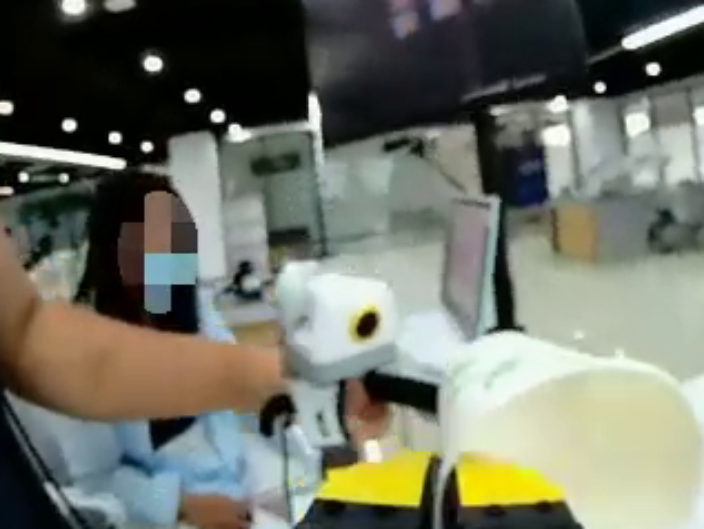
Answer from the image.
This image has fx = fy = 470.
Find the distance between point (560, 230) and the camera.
I'd estimate 5341 mm.
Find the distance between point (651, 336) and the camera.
I'd estimate 2892 mm.
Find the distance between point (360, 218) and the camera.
I'd estimate 6621 mm.
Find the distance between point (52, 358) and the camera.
I'd estimate 353 mm.
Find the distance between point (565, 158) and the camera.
I'd estimate 5593 mm.
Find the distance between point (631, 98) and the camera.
I'd estimate 5044 mm.
